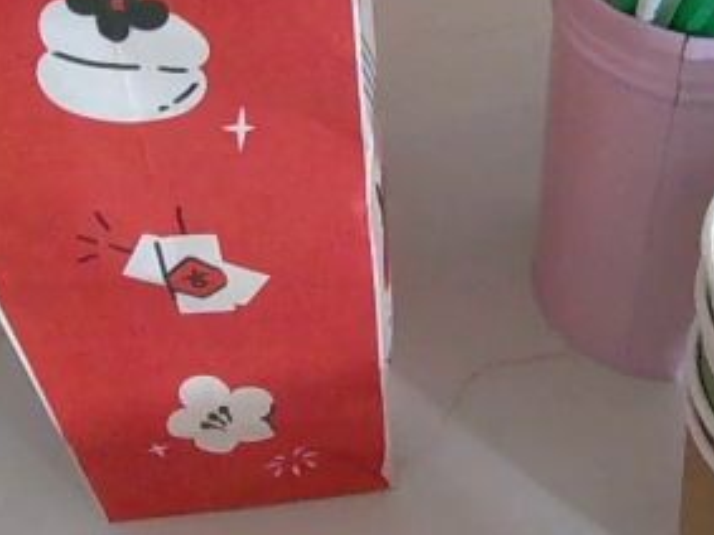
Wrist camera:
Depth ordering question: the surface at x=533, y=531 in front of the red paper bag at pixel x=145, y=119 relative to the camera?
No.
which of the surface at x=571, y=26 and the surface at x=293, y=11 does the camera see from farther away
surface at x=571, y=26
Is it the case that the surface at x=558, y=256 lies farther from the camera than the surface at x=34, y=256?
Yes.
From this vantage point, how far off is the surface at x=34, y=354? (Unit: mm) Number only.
292
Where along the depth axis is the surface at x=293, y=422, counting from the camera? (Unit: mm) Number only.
329
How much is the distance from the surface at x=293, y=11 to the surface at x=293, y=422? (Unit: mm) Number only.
156
